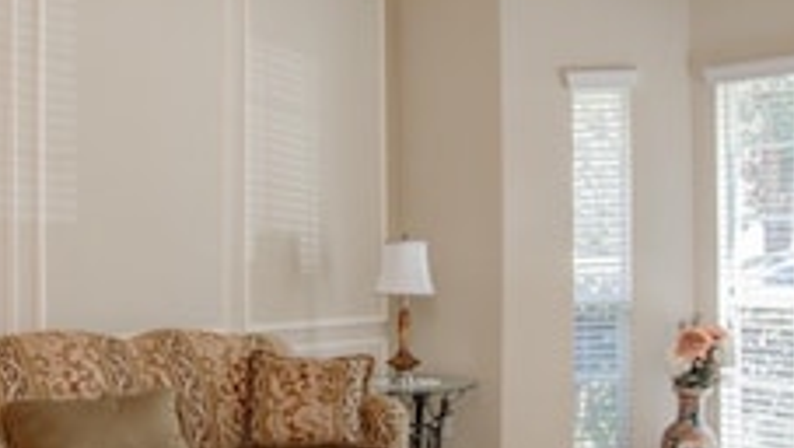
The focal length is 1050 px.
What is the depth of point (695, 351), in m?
4.789
